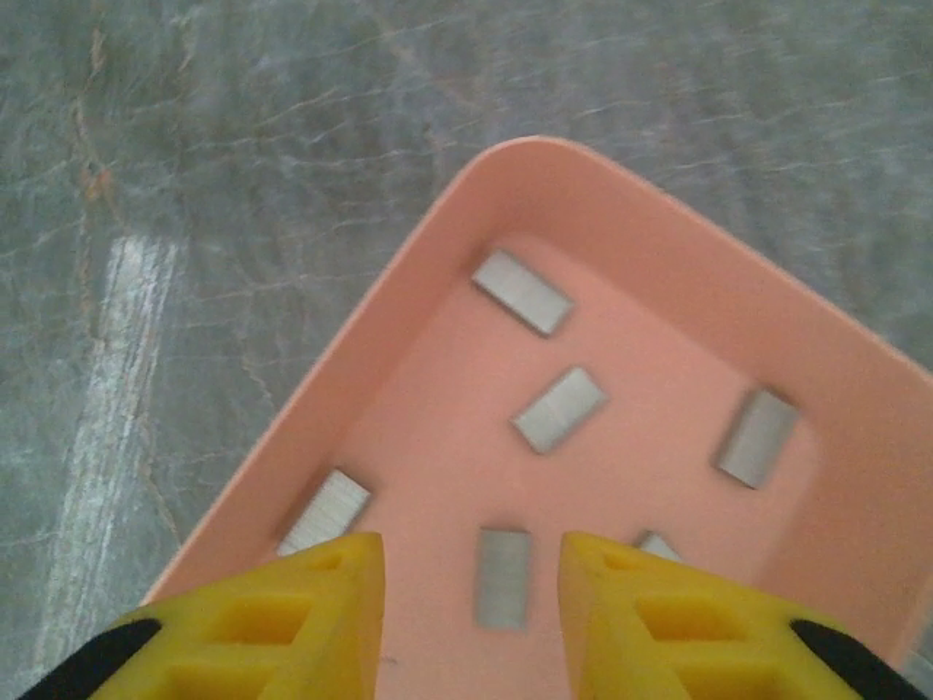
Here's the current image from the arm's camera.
<question>Determine the physical width of the staples. In cm, please. Digits only.</question>
<answer>1.3</answer>
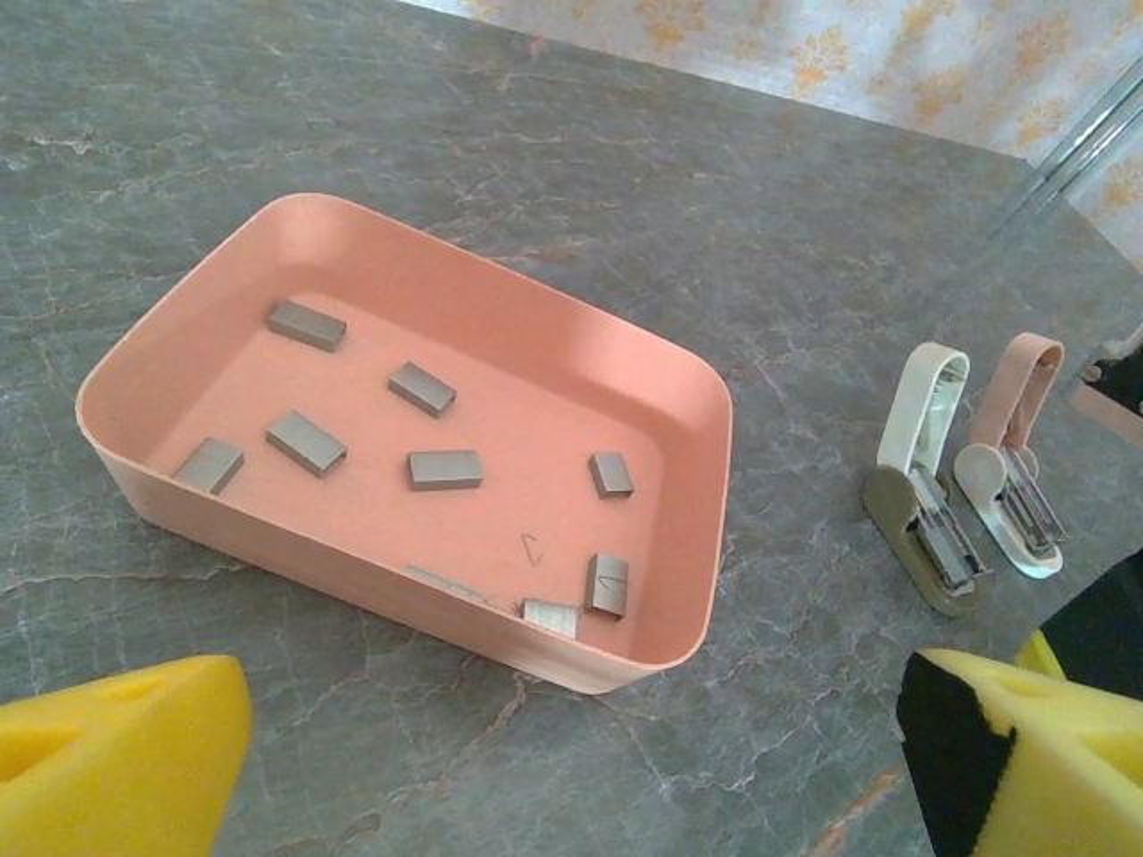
<question>Determine the physical width of the salmon-pink tray. In cm, please. Digits only.</question>
<answer>18.2</answer>
